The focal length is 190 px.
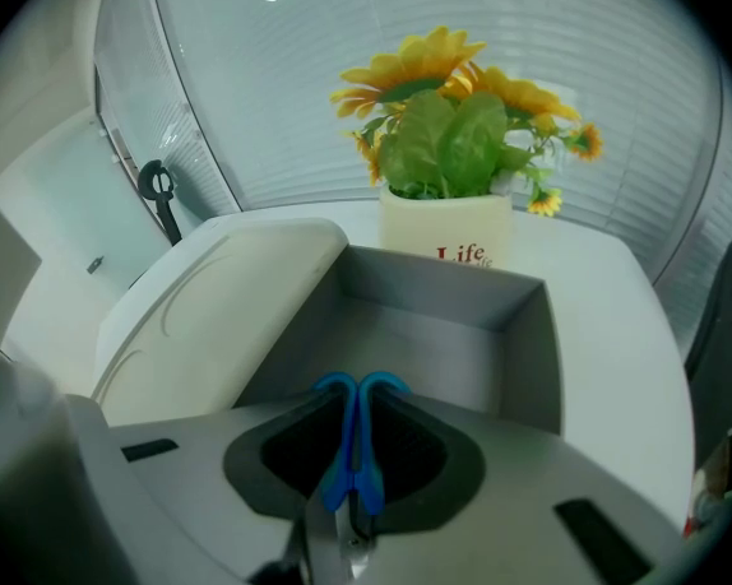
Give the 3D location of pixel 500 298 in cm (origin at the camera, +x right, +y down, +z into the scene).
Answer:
(8.0, 0.3, 10.3)

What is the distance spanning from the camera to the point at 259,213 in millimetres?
446

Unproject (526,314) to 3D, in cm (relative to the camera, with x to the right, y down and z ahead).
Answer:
(9.1, 1.2, 9.2)

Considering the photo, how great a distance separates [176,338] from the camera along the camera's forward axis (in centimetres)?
8.4

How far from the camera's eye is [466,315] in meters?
0.12

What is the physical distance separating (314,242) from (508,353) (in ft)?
0.47

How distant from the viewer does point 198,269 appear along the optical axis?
13.0 centimetres

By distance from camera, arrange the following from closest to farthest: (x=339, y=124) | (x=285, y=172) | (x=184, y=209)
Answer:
1. (x=339, y=124)
2. (x=285, y=172)
3. (x=184, y=209)

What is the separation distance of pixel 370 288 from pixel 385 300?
0.050ft

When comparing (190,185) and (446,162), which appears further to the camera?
(190,185)

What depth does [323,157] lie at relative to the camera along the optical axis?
0.32 meters

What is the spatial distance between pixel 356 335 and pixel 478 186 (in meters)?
0.14

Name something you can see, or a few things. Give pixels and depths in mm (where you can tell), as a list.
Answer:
- open grey rectangular container (515,344): 98 mm
- blue-handled metal scissors (351,456)

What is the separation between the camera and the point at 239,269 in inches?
4.59

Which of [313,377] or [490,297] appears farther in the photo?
[313,377]

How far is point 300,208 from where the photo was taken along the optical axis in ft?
1.27

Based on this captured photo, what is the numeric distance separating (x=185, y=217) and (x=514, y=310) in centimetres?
133.2

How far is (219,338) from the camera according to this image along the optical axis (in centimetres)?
8.0
